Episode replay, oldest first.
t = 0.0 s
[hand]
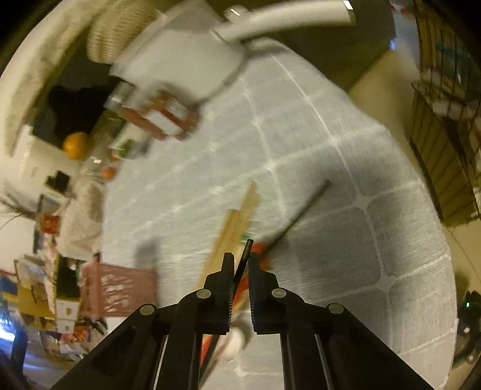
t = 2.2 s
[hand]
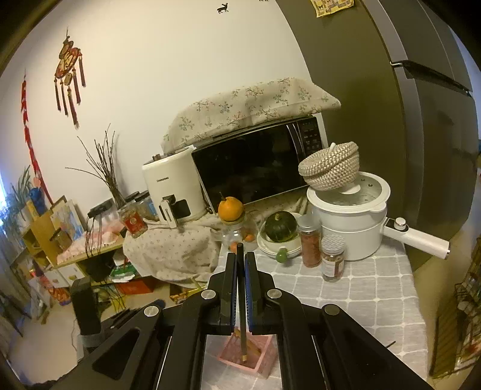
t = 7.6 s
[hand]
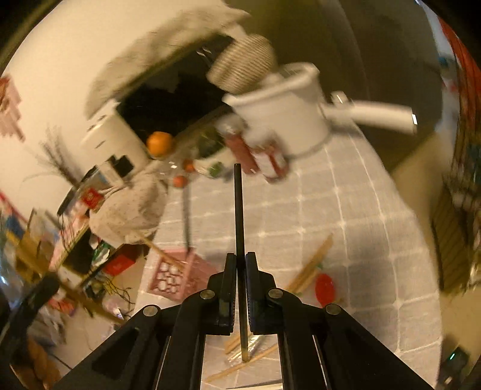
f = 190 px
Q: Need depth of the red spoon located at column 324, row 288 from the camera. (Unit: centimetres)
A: 21.7
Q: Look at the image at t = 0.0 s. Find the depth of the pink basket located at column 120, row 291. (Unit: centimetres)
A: 17.8
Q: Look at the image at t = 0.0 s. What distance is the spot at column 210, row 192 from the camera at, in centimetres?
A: 22.6
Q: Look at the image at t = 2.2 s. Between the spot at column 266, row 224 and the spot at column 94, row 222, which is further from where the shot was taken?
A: spot at column 94, row 222
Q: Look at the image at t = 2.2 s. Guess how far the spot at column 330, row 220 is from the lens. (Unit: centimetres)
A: 39.9
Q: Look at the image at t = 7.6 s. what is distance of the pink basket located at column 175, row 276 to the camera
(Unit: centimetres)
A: 28.1
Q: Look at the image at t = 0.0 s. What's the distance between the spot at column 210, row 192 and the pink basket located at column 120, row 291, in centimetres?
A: 17.3
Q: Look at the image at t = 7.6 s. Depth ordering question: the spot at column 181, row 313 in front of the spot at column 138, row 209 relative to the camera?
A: Yes
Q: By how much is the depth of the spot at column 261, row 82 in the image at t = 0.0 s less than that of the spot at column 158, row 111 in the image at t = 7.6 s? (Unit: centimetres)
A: 25.5
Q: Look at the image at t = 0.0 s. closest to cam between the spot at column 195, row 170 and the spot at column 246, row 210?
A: spot at column 246, row 210
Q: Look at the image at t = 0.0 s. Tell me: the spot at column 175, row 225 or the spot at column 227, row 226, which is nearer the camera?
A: spot at column 227, row 226
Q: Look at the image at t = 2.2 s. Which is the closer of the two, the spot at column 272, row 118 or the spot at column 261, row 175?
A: spot at column 272, row 118
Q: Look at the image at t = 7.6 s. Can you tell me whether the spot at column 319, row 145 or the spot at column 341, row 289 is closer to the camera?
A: spot at column 341, row 289
